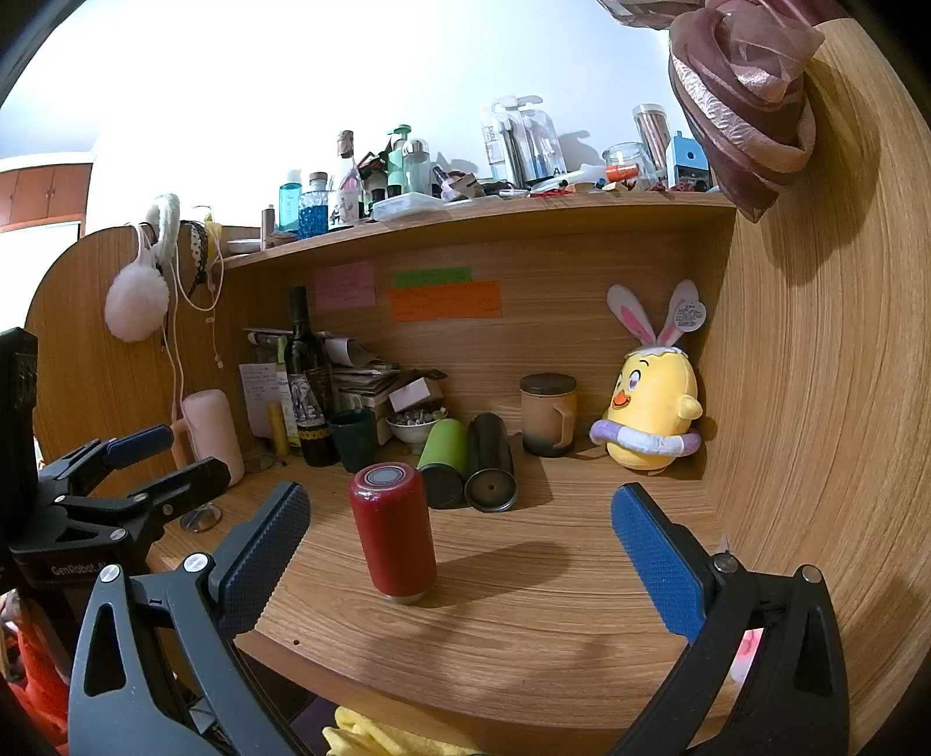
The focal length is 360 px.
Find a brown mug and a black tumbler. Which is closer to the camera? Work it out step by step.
Brown mug: pixel (547, 395), depth: about 52.1 cm
Black tumbler: pixel (489, 471), depth: about 41.6 cm
Depths: 41.6 < 52.1
Closer to the camera: black tumbler
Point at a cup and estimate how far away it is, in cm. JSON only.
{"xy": [354, 431], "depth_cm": 51.1}
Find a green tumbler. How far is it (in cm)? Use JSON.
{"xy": [441, 466], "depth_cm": 42.4}
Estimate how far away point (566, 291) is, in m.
0.56
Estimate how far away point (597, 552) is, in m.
0.33
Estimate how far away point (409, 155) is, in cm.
46.2
